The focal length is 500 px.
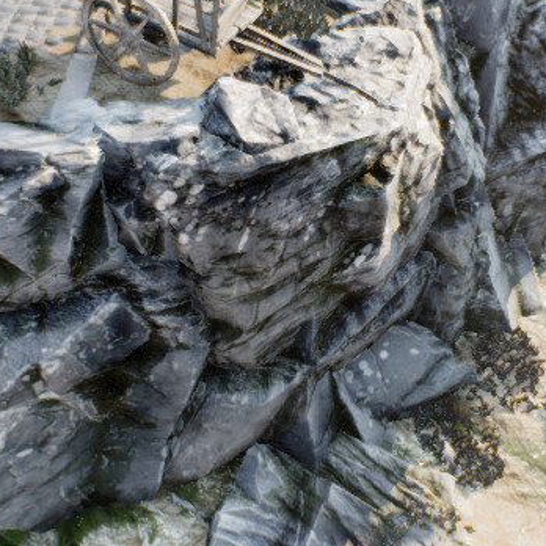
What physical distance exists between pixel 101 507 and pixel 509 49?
12.1 metres

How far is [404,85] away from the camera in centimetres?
626

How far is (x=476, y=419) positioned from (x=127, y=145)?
1053 centimetres

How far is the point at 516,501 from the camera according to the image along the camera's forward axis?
444 inches

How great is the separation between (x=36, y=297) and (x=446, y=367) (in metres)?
9.11

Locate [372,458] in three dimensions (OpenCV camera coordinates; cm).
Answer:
(212, 376, 1086)

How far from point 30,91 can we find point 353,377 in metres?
8.10

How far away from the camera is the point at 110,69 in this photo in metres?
6.08

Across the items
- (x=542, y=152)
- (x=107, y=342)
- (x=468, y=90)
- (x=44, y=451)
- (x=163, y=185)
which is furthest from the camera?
(x=542, y=152)

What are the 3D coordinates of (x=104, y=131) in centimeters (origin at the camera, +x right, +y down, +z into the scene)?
(-174, -151, 524)

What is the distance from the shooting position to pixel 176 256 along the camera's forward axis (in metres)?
6.08

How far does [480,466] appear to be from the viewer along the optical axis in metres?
11.3

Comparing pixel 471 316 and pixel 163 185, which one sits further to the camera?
pixel 471 316

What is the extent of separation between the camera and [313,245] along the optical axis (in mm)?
6452

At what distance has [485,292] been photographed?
12085mm

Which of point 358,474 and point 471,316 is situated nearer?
point 358,474

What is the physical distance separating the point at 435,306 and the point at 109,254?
7905 millimetres

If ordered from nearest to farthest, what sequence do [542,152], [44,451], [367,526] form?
[44,451] < [367,526] < [542,152]

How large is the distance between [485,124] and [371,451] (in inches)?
294

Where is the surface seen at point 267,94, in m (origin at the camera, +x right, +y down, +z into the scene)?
(-0.05, -2.12, 5.70)

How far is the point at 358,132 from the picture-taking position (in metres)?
5.63

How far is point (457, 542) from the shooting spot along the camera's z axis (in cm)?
1032

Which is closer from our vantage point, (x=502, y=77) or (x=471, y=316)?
(x=502, y=77)
